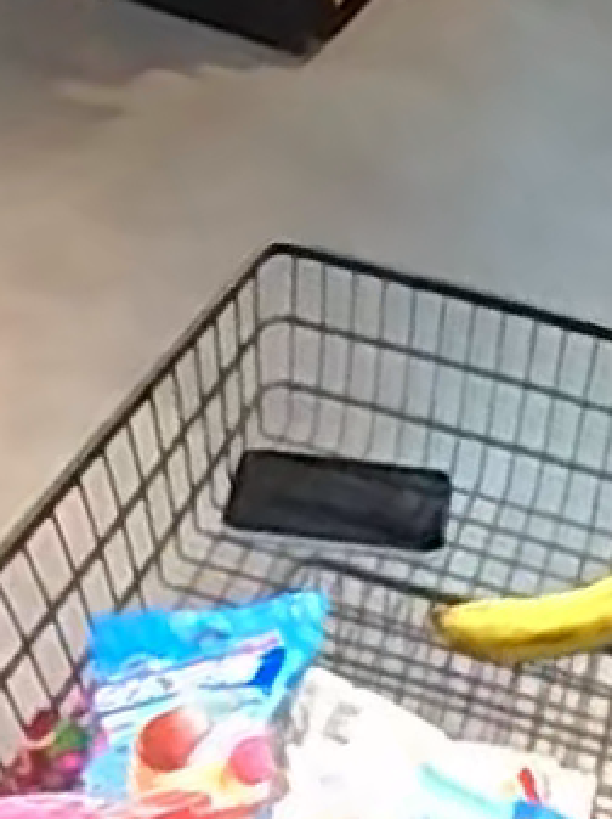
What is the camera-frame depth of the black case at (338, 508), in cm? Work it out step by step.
Opposite edges: (229, 488), (450, 514)
True size parallel to the image plane ≈ 16.2 cm
Size in pixels = √((450 - 229)² + (514 - 488)²) = 223 px
Focal length ≈ 1620 px
Distance from the camera = focal length × true size / size in pixels = 1620 × 16.2 / 223 = 117.7 cm
